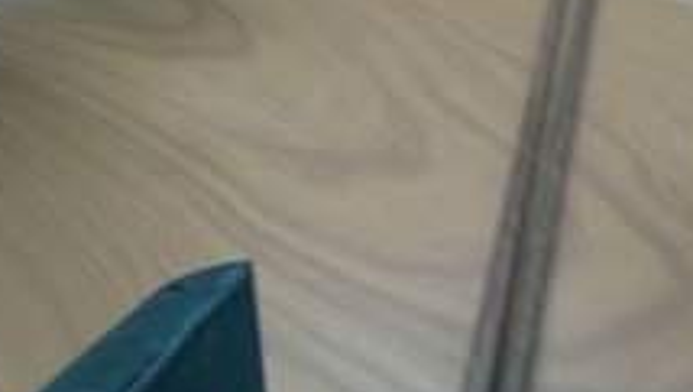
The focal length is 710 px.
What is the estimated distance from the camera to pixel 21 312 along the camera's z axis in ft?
0.72

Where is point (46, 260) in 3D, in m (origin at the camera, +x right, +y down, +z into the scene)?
(-0.089, 0.020, 0.233)

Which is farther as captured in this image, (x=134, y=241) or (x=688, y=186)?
(x=134, y=241)

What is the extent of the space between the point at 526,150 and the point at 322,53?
0.10m

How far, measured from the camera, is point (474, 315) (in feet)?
0.58

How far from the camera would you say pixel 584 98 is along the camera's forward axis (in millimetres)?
222

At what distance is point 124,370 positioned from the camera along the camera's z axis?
0.241ft

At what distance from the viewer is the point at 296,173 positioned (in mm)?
231

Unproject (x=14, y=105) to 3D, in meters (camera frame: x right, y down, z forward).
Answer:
(-0.122, -0.033, 0.295)

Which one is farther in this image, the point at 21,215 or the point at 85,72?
the point at 85,72

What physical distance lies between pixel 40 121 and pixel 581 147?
0.20m

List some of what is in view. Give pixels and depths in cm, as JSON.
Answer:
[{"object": "tray", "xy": [199, 108], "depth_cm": 26.7}]

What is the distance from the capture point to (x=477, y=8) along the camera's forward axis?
270mm

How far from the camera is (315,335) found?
187 mm

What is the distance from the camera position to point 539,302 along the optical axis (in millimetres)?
175

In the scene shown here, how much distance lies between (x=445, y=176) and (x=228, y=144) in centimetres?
7.8

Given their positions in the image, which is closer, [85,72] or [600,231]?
[600,231]

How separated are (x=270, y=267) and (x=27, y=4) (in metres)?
0.21
